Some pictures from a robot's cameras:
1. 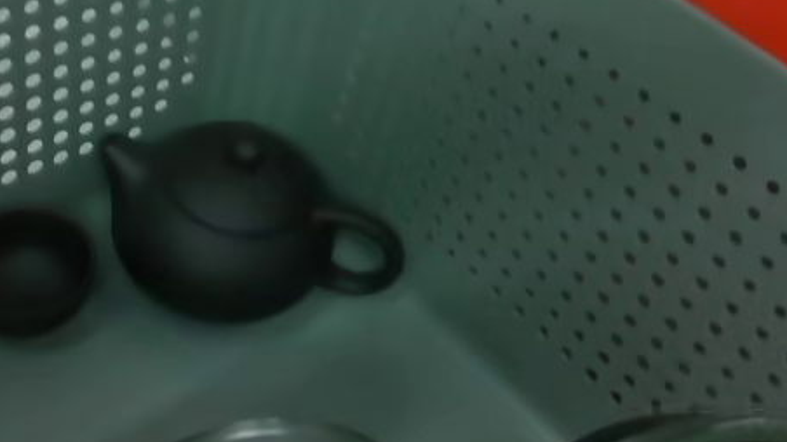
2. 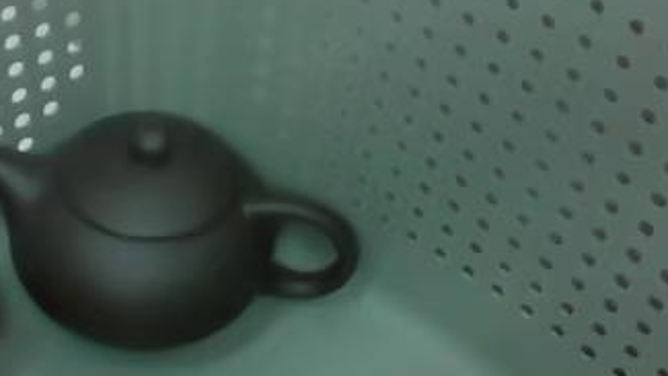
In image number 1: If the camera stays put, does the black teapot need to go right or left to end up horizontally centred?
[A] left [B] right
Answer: [B] right
